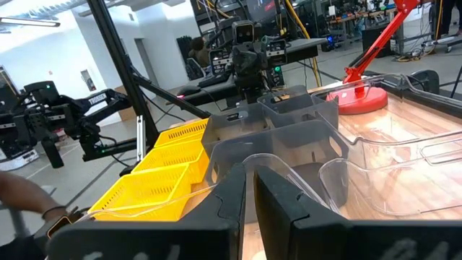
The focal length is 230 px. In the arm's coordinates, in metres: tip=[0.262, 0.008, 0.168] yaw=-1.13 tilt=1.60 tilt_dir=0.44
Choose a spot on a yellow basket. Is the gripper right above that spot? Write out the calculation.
Yellow basket: at (141, 191)
Spot straight below the gripper: below the picture
Error right in the picture ≈ -0.244 m
Error up in the picture ≈ 0.317 m
Picture right, in the arm's axes = (cos(yaw), sin(yaw)) = (cos(-1.13), sin(-1.13)) = (0.427, -0.904)
Picture up, in the arm's axes = (-sin(yaw), cos(yaw)) = (0.904, 0.427)
Move = error right × picture right + error up × picture up = -0.244 × (0.427, -0.904) + 0.317 × (0.904, 0.427) = (0.182, 0.356) m
Target = tip + move = (0.262, 0.008) + (0.182, 0.356) = (0.444, 0.364) m
Distance to move = √(0.182² + 0.356²) = 0.400 m
Lined up (within 0.02 m)? 0.400 ≥ 0.02, so no
